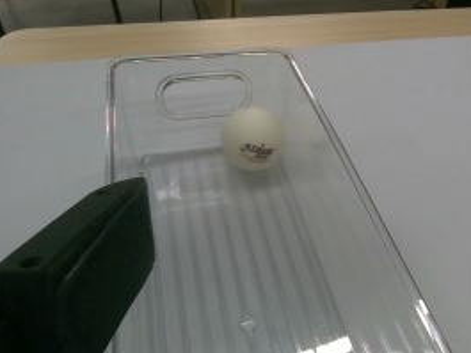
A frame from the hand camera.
- breadth of the white table tennis ball @ (x=253, y=130): 0.04 metres
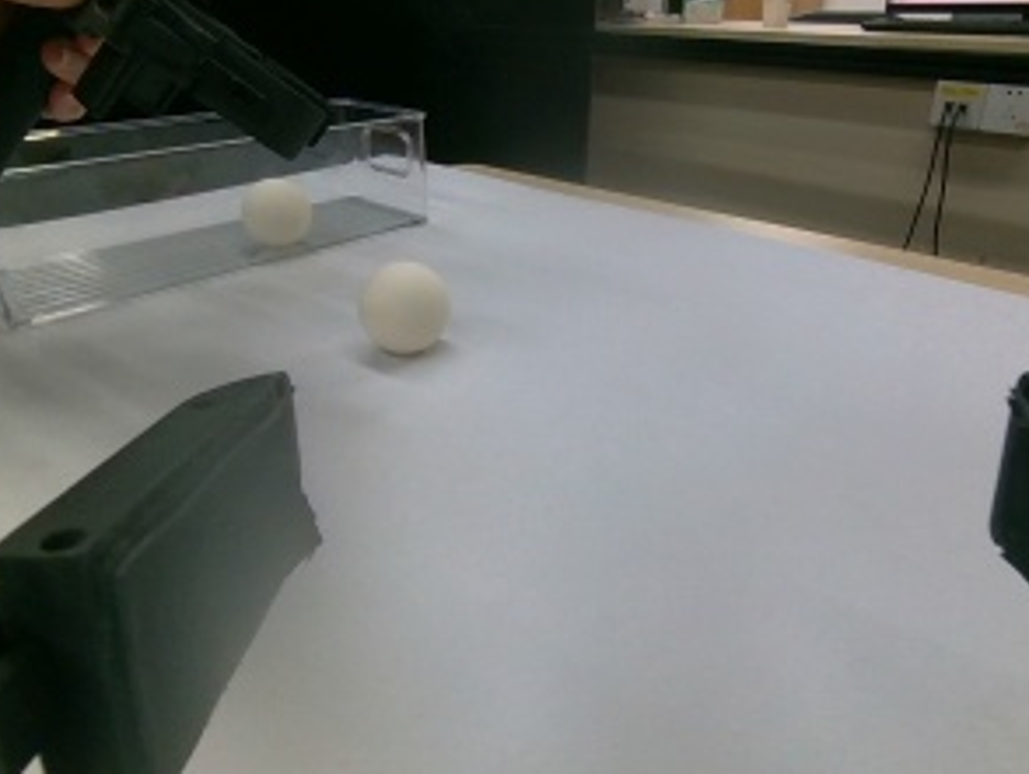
- breadth of the white ball @ (x=404, y=295): 0.04 metres
